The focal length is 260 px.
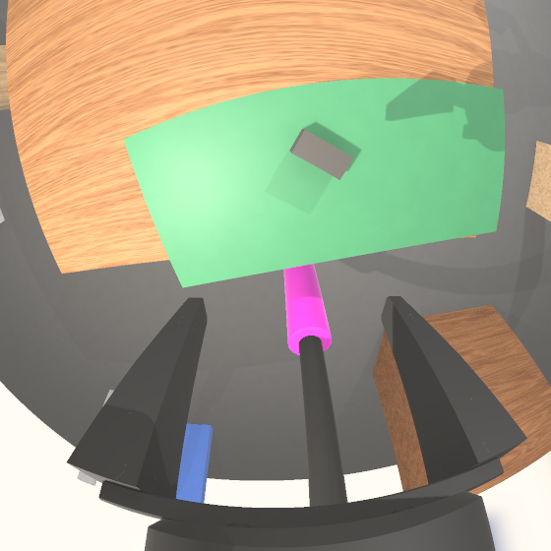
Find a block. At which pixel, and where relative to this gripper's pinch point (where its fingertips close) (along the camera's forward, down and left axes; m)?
(321, 153), offset (0.195, -0.170, -0.049)

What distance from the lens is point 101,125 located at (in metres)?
0.301

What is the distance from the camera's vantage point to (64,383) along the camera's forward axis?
1858 millimetres

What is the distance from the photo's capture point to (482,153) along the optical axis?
1.046 feet

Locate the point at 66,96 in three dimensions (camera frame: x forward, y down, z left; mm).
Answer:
(262, -291, 341)

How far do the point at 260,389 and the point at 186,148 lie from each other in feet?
5.447

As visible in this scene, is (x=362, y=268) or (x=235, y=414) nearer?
(x=362, y=268)

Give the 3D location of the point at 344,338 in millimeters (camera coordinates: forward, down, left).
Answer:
(1416, 356, -389)

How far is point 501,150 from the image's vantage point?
310mm

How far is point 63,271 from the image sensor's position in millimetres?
446

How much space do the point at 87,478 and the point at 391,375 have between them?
2.140 m

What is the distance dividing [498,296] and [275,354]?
1.497 metres

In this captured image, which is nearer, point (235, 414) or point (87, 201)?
point (87, 201)

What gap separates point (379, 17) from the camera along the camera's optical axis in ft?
0.724

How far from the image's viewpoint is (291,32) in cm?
24.5

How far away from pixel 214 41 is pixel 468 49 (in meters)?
0.390

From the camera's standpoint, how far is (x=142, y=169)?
346mm

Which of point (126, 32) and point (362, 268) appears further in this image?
point (362, 268)
